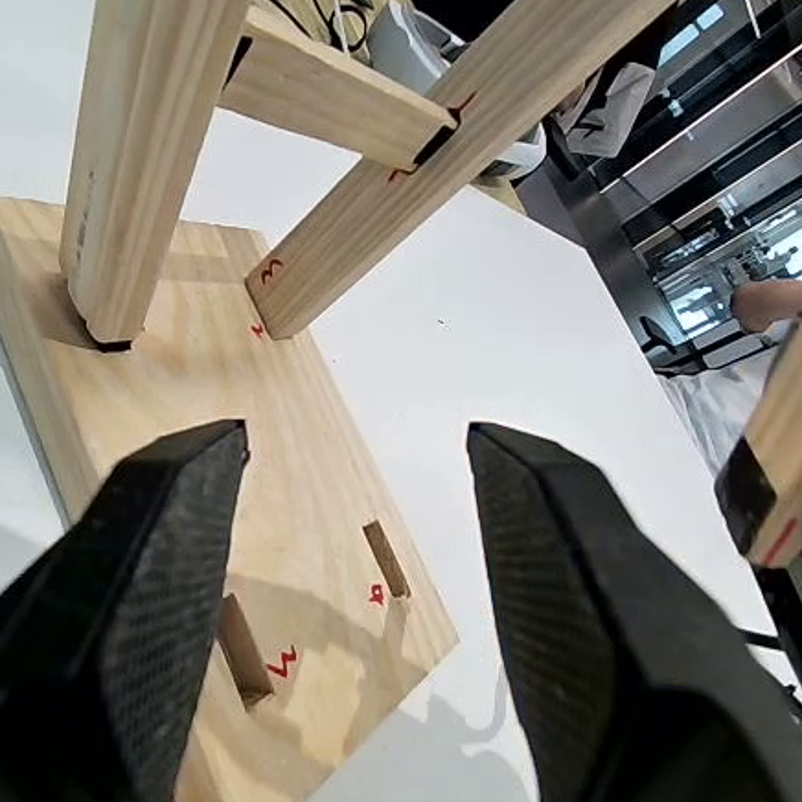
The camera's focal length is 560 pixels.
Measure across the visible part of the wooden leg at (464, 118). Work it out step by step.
Physical size ≈ 3.6 cm
Endpoints: (436, 86), (496, 154)
Apparent size = √((496 - 436)² + (154 - 86)²) = 91 px
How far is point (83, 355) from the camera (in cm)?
20.7
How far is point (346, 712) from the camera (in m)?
0.208
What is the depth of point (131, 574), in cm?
6.0
